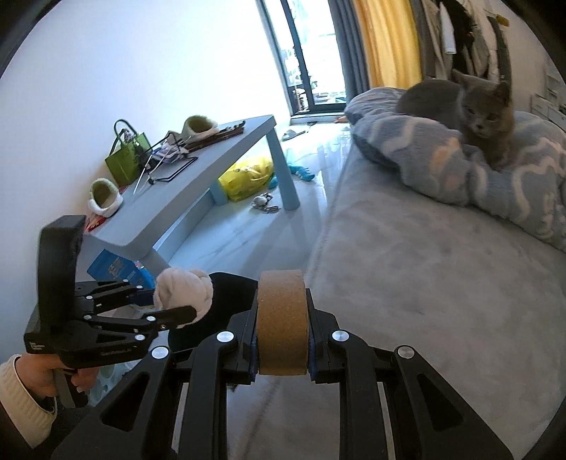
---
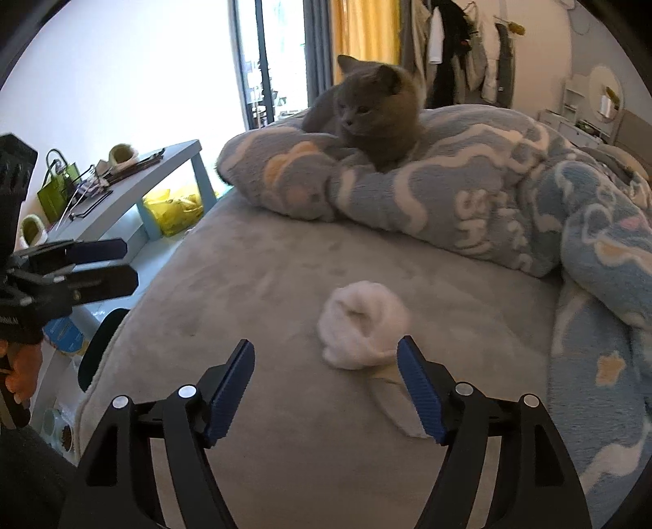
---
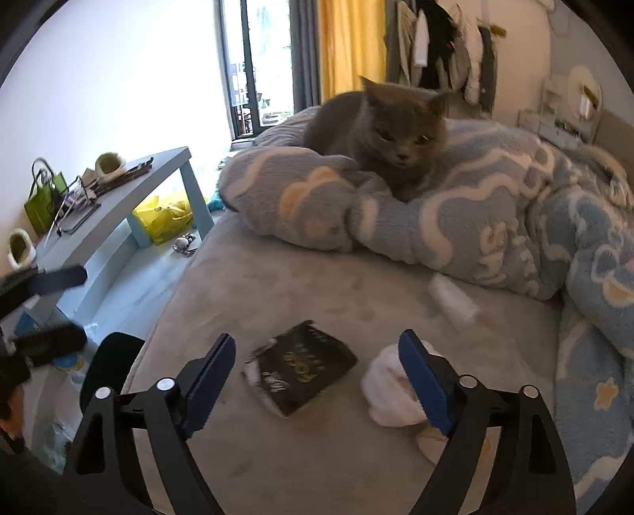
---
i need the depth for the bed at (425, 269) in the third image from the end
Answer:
Approx. 18.7 centimeters.
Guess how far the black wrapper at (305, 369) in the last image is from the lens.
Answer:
Approx. 16.2 centimeters.
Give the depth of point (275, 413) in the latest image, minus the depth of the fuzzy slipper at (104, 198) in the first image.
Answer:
-38.0 centimeters.
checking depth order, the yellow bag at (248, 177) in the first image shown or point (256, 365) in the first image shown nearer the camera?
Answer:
Point (256, 365) in the first image shown.
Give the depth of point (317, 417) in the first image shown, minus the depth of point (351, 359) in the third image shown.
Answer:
-5.1 centimeters.
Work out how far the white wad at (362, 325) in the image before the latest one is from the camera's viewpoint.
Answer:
Approx. 15.7 centimeters.
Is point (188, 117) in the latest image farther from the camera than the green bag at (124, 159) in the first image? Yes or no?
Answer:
Yes.
